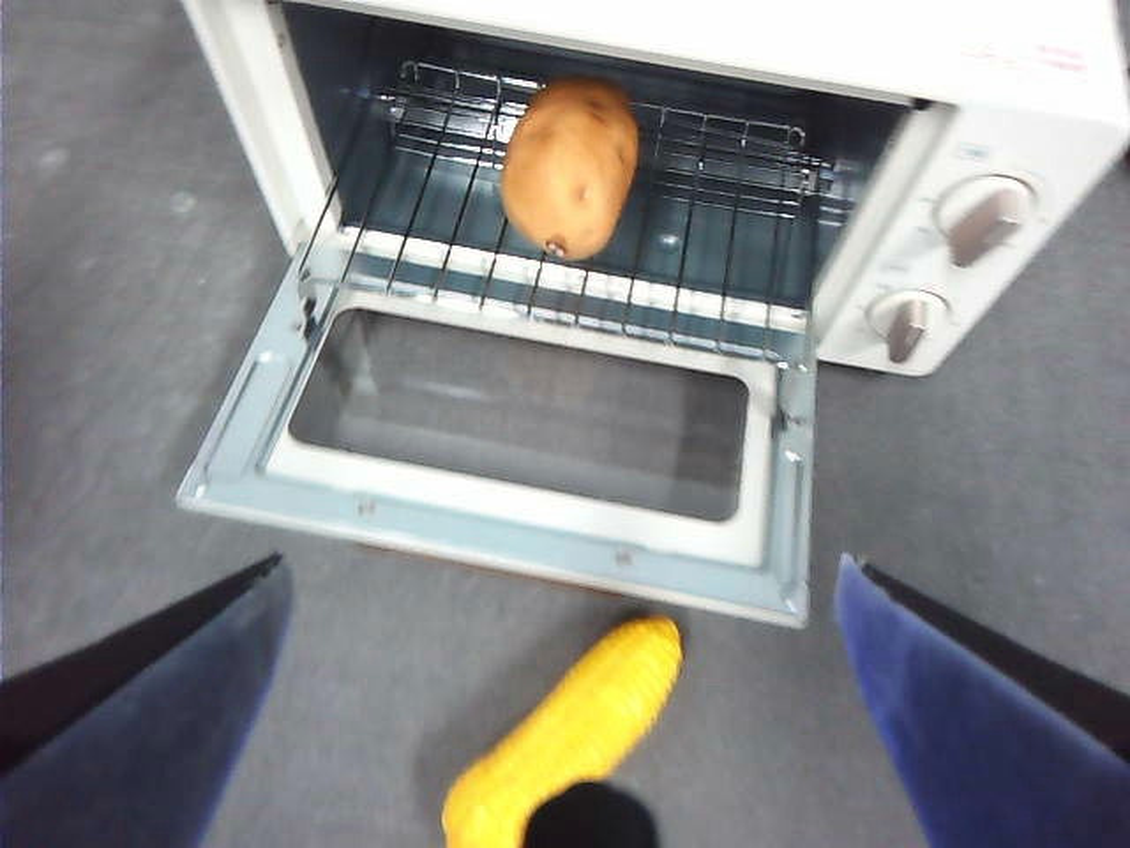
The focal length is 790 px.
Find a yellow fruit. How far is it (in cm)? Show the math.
Location: (574, 732)
Endpoints: (535, 708), (602, 778)
Span in the image = √((602 - 535)² + (778 - 708)²) = 97 px
Physical span ≈ 3.9 cm
Depth = focal length · physical span / span in the image = 790 · 3.9 / 97 = 31.8 cm
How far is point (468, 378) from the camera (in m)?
0.456
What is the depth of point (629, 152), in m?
0.374
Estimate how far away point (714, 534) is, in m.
0.376
